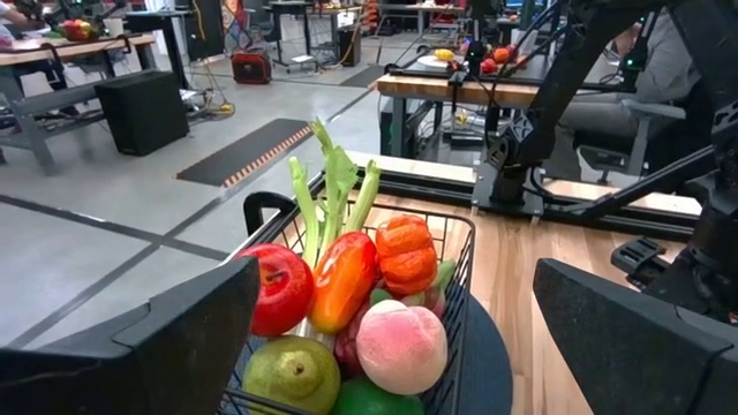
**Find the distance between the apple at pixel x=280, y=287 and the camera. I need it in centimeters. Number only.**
31.4

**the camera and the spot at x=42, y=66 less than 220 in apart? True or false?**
true

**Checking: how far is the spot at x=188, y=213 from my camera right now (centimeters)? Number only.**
241.3

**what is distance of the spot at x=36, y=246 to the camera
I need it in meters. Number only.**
2.112

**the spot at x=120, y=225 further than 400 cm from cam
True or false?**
false

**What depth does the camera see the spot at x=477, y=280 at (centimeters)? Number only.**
54.6

